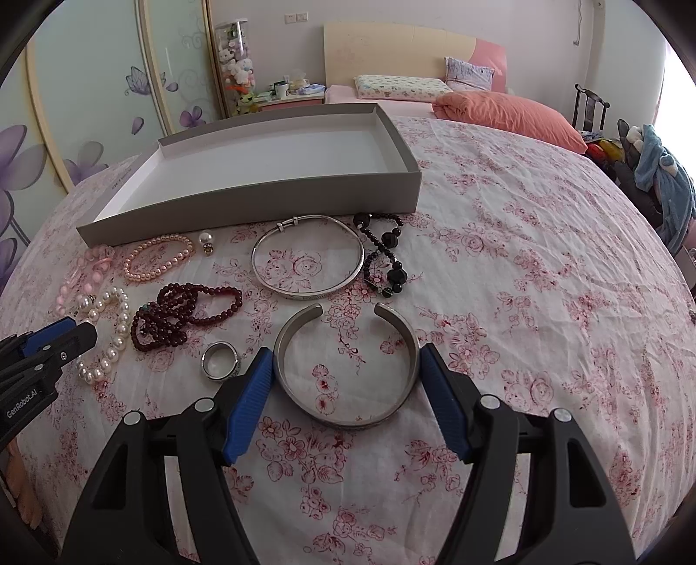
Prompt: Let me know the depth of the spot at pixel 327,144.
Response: approx. 10.7in

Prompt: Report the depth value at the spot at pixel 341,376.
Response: approx. 4.7in

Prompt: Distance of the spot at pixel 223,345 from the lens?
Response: approx. 5.0in

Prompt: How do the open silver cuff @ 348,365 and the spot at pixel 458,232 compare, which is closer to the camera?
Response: the open silver cuff @ 348,365

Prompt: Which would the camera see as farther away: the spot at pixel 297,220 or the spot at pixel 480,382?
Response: the spot at pixel 297,220

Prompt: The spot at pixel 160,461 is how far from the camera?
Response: approx. 2.2in

